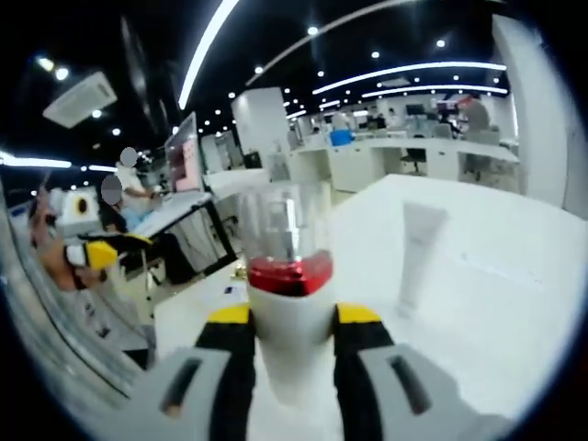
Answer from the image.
Range to the point at (286, 68)? (Unit: meters)
3.32 metres
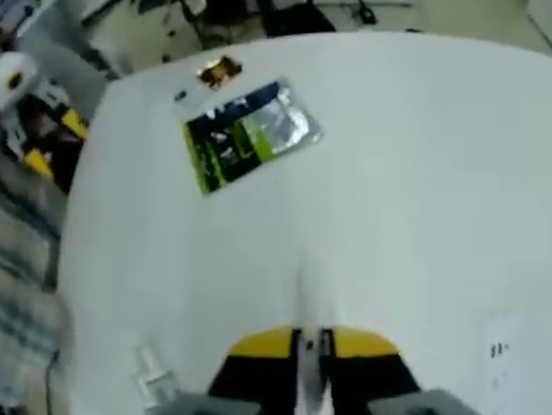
Range to the point at (286, 5)? (Unit: meters)
1.43 metres
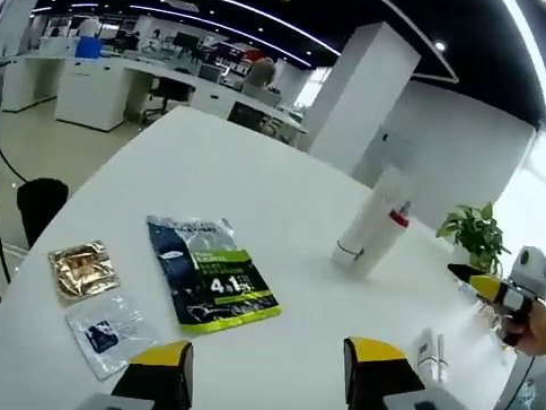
Range to the point at (296, 168)? (Unit: meters)
0.77 metres
